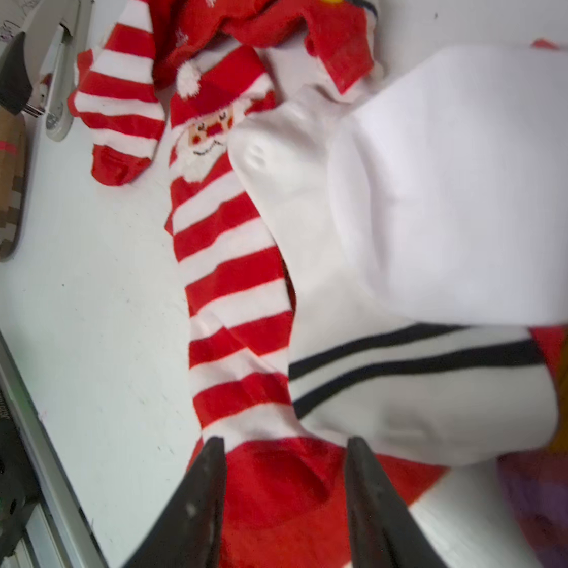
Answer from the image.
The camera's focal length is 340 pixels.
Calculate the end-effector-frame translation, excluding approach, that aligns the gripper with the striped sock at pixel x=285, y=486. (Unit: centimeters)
0.2 right / 5.2 down
